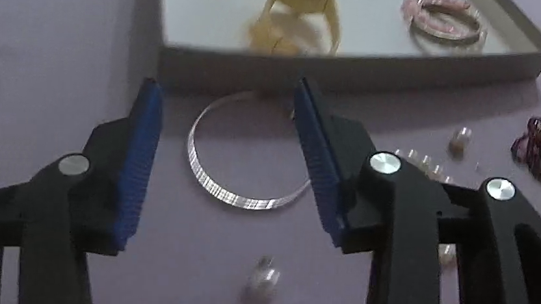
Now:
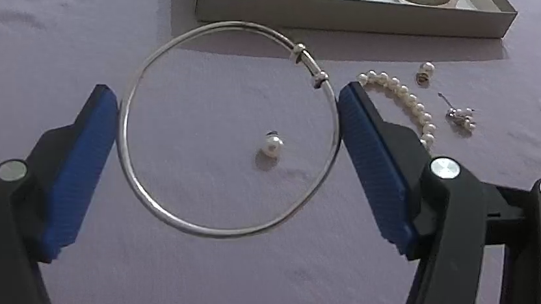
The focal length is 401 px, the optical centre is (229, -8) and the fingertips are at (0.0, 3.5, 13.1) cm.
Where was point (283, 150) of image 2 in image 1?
[280, 285]
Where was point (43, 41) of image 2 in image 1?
out of view
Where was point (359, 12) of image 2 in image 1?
[378, 71]
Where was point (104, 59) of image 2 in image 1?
[29, 143]
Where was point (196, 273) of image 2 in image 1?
out of view
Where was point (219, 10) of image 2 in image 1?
[188, 81]
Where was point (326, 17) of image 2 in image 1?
[333, 79]
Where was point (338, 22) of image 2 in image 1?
[348, 83]
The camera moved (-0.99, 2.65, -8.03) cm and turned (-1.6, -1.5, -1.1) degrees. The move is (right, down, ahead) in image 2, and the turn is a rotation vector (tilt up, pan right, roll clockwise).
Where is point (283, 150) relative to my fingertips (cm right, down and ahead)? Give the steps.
In image 1: (280, 285)
Lens distortion: too large to triangulate
Estimated depth ≈ 21.9 cm
Right of the camera ≈ 3.1 cm
Down from the camera ≈ 9.2 cm
Offset = (right, down, depth) − fingertips = (3.1, 9.2, 21.9) − (0.0, 3.5, 13.1) = (3.1, 5.7, 8.8) cm
Would closing now pinch that exact spot? no
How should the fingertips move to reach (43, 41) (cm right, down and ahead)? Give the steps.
In image 1: out of view, so can't triangulate
Estimated depth ≈ 25.2 cm
Right of the camera ≈ -12.8 cm
Down from the camera ≈ 3.4 cm
Offset = (right, down, depth) − fingertips = (-12.8, 3.4, 25.2) − (0.0, 3.5, 13.1) = (-12.8, -0.1, 12.1) cm
Would closing now pinch that exact spot? no
